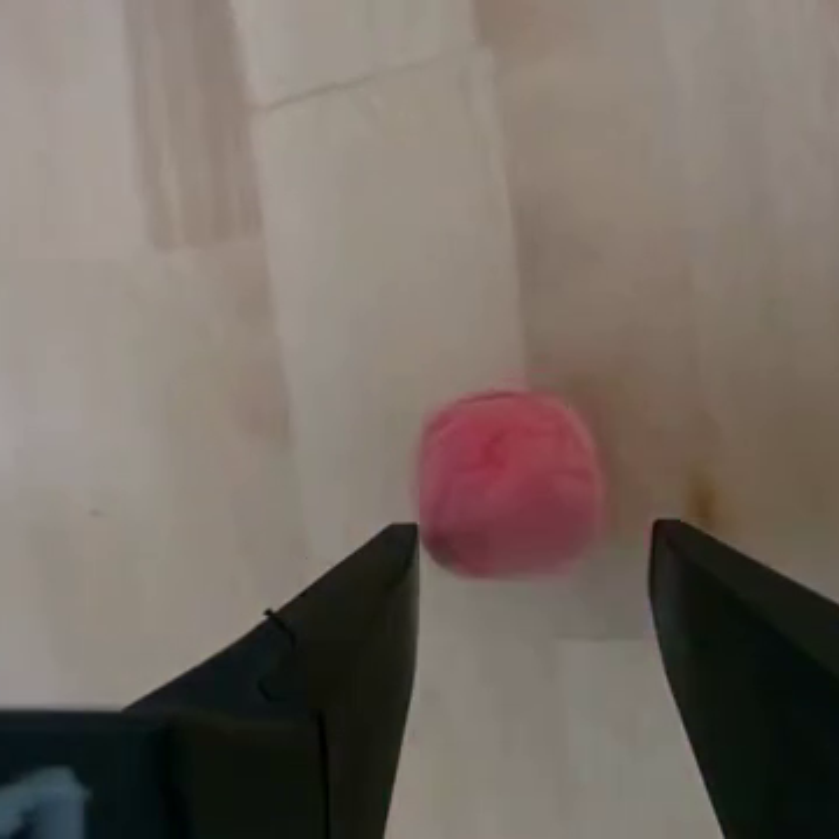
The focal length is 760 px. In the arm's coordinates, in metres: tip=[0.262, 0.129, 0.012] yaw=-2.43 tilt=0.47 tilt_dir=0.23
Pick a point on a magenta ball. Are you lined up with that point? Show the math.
Magenta ball: pixel (511, 474)
Spot straight below the gripper: (535, 551)
Error right in the picture ≈ -0.004 m
Error up in the picture ≈ 0.011 m
Picture right, in the arm's axes = (cos(yaw), sin(yaw)) = (cos(-2.43), sin(-2.43)) = (-0.757, -0.653)
Picture up, in the arm's axes = (-sin(yaw), cos(yaw)) = (0.653, -0.757)
Move = error right × picture right + error up × picture up = -0.004 × (-0.757, -0.653) + 0.011 × (0.653, -0.757) = (0.010, -0.006) m
Target = tip + move = (0.262, 0.129) + (0.010, -0.006) = (0.272, 0.123) m
Length of the move = √(0.010² + (-0.006)²) = 0.012 m
Lined up (within 0.02 m)? 0.012 < 0.02, so yes
